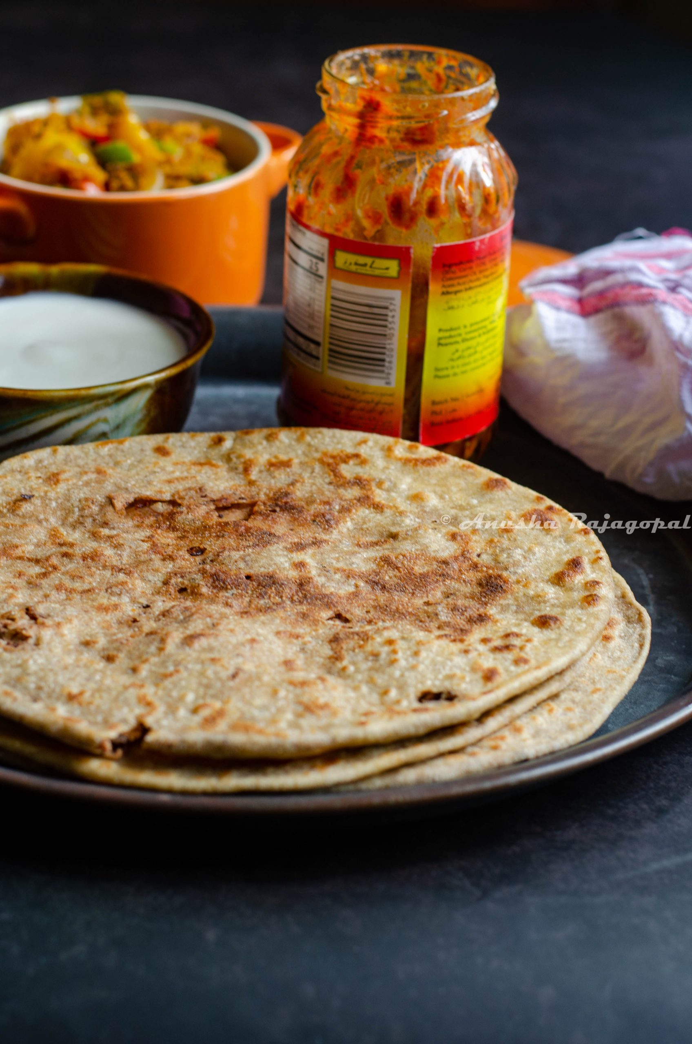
viewer distance to the spot at [246, 514]: 51.7 cm.
depth to the jar neck with threads: 53.1 cm.
measured depth of the red and yellow jar label at [375, 333]: 55.7 cm.
the glass pickle jar at [398, 252] depth estimate: 54.1 cm.
closer to camera (the spot at [318, 650] vs the jar mouth opening): The spot at [318, 650].
the spot at [477, 580] vs the spot at [543, 427] farther: The spot at [543, 427].
